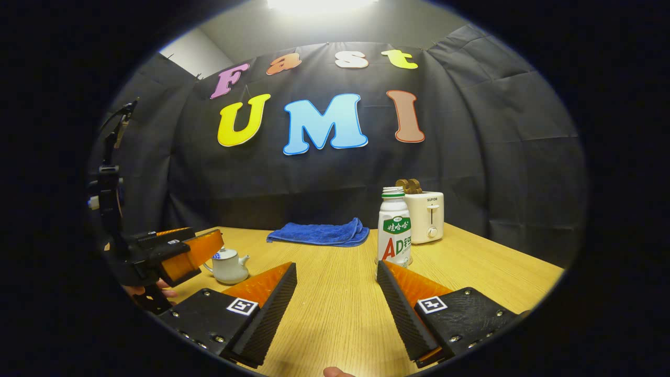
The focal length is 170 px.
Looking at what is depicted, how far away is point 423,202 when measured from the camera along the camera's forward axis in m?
0.412

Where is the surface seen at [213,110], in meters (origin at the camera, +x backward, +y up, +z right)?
(-0.695, 0.570, -0.752)

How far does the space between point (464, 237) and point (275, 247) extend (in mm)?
617

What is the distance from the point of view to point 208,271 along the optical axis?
0.277m

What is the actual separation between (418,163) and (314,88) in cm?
62.5

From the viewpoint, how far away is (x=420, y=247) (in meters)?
0.406

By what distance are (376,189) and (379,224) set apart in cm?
40.8

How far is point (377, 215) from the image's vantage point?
2.170 feet

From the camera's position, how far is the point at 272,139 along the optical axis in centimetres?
66.8

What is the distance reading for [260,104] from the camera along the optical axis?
67.4 cm

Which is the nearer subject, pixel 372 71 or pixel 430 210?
pixel 430 210

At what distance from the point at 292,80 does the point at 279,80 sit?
0.266 ft

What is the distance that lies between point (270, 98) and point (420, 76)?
0.827 metres

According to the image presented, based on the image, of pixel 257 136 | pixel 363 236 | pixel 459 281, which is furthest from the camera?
pixel 257 136

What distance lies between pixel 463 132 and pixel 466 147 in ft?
0.302

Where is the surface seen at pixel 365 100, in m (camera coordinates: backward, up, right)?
(-0.642, 0.474, 0.130)

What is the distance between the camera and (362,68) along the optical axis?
2.102 ft

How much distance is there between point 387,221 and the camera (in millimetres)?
249

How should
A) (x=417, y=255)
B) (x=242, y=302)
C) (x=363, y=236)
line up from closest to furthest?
(x=242, y=302) → (x=417, y=255) → (x=363, y=236)

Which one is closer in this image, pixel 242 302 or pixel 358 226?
pixel 242 302

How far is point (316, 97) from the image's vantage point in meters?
0.656

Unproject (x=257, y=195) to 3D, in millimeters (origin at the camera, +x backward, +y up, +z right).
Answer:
(-691, -13, -353)

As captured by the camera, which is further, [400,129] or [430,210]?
[400,129]
